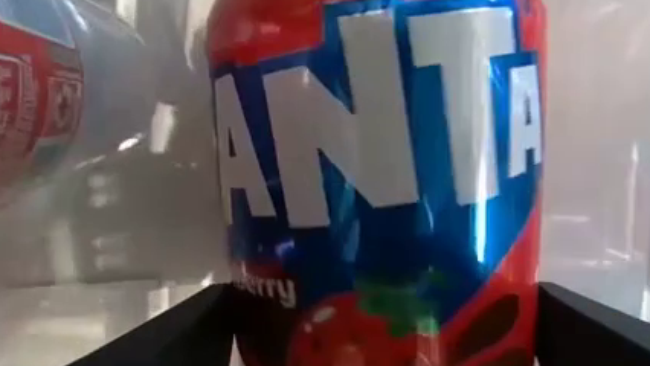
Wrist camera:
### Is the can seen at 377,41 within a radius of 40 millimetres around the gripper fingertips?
No

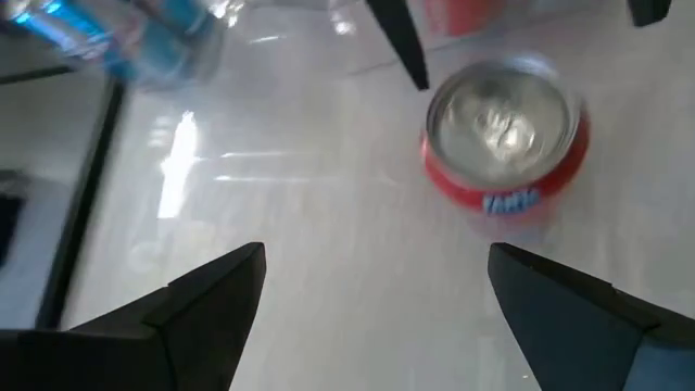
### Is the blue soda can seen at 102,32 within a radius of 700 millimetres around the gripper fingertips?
Yes

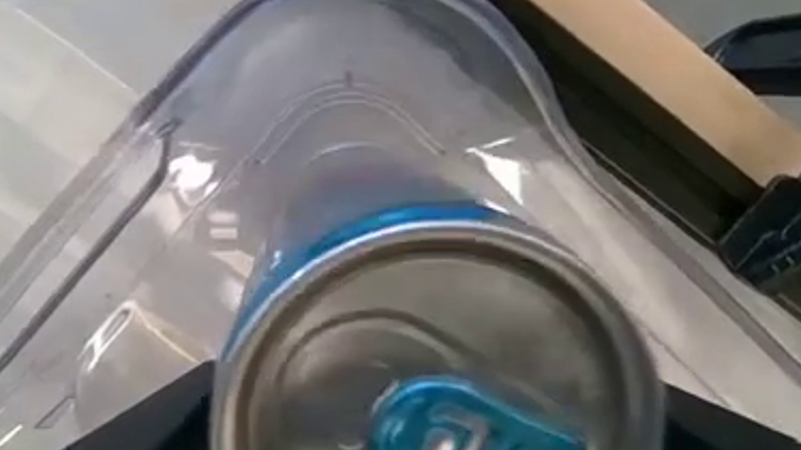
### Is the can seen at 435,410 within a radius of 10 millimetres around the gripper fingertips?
No

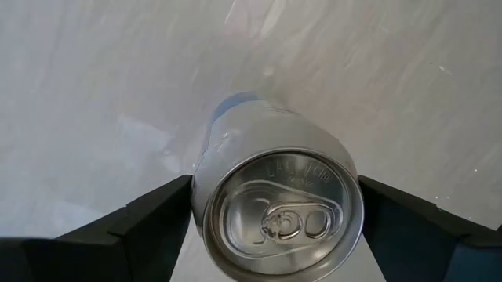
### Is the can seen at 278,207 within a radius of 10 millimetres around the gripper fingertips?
No

